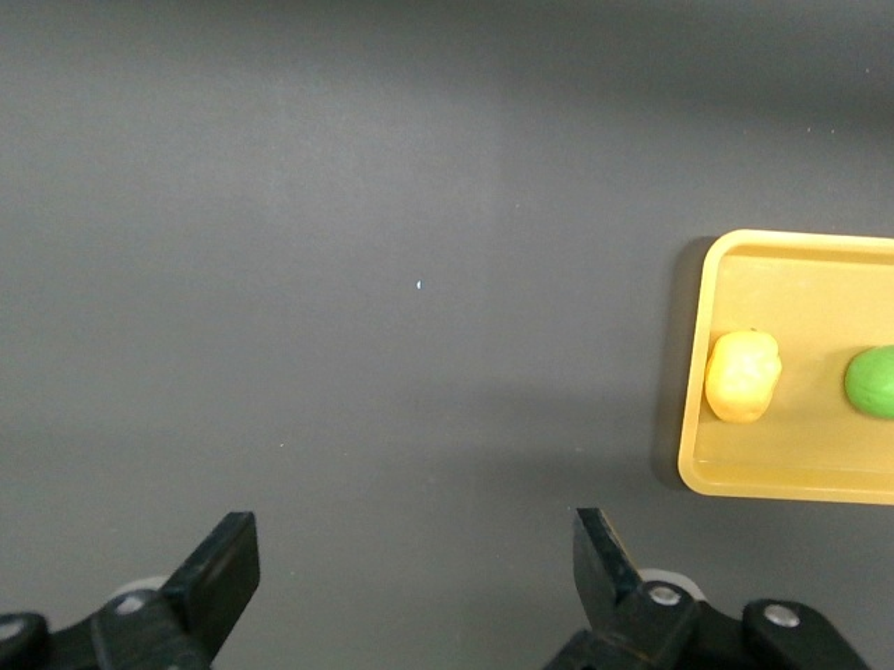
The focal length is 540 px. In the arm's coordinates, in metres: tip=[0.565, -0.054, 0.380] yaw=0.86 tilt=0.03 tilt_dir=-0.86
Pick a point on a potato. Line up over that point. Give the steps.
Potato: at (743, 377)
Where the gripper would land: (443, 357)
Offset right in the picture ≈ 0.272 m
Offset up in the picture ≈ -0.015 m
Picture right, in the arm's axes = (cos(yaw), sin(yaw)) = (cos(0.86), sin(0.86)) = (0.652, 0.758)
Picture up, in the arm's axes = (-sin(yaw), cos(yaw)) = (-0.758, 0.652)
Move = offset right × picture right + offset up × picture up = 0.272 × (0.652, 0.758) + (-0.015) × (-0.758, 0.652) = (0.189, 0.196) m
Target = tip + move = (0.565, -0.054) + (0.189, 0.196) = (0.754, 0.142) m
Distance to move = √(0.189² + 0.196²) = 0.272 m
Lined up to begin with (within 0.02 m)? 0.272 ≥ 0.02, so no
